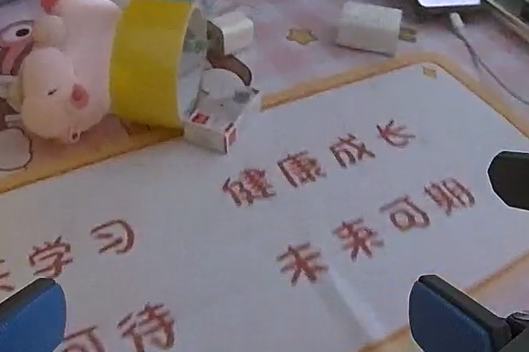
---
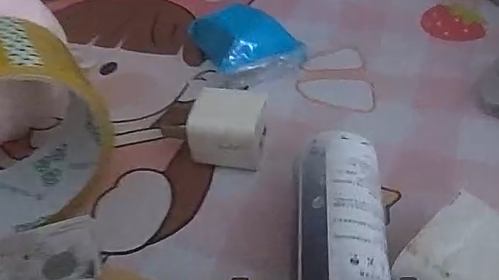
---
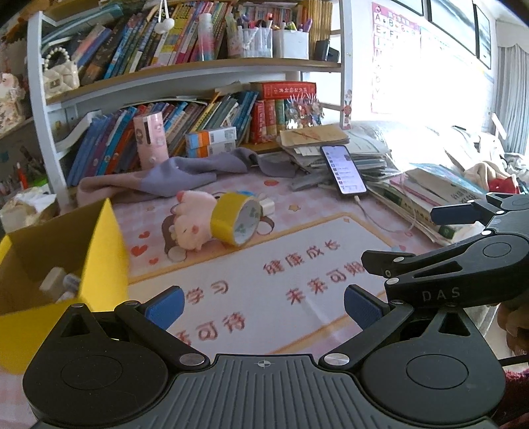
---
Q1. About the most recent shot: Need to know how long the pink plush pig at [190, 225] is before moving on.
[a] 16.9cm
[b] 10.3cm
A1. b

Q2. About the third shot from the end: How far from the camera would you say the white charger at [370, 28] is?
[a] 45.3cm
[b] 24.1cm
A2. a

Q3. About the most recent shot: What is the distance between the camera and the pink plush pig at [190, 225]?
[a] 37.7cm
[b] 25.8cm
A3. a

